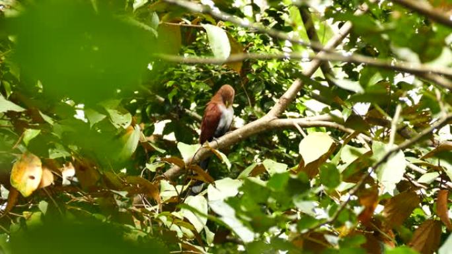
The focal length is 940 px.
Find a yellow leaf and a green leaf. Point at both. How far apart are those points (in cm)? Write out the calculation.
Yellow leaf: pixel (26, 174), depth ≈ 285.7 cm
Green leaf: pixel (392, 171), depth ≈ 283.5 cm
Difference in the image plane ≈ 110.5 cm
Depth difference = 285.7 − 283.5 = 2.2 cm
Distance = √(difference in the image plane² + depth difference²) = √(110.5² + 2.2²) = 110.5 cm
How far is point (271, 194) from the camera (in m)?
2.31
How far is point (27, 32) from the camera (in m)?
1.98
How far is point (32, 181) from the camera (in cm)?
287.0
